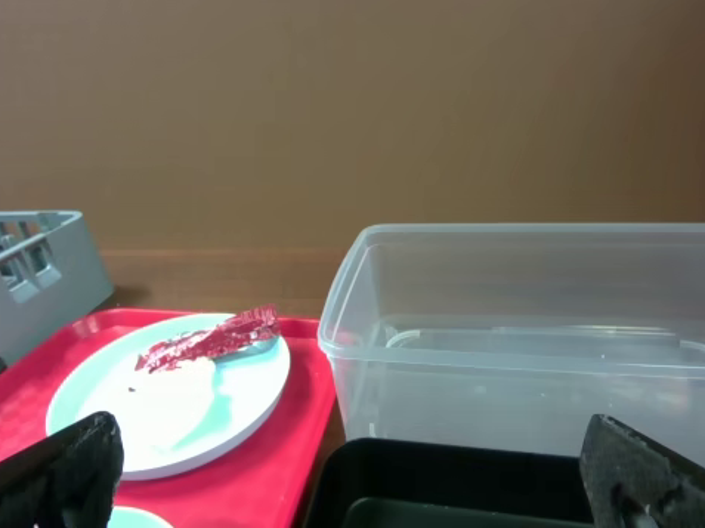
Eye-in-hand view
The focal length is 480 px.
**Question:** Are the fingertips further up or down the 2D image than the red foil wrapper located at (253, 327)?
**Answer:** down

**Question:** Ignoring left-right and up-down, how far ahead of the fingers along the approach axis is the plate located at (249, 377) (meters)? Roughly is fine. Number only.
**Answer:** 0.24

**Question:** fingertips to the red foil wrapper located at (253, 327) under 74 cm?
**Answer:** yep

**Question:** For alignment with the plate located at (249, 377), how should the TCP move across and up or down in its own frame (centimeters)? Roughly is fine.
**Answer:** 9 to the left, 18 down

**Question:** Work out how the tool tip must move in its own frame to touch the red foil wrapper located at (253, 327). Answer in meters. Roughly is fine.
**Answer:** 0.09 to the left, 0.15 down, 0.28 forward

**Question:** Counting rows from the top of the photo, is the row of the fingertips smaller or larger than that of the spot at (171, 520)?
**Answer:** smaller

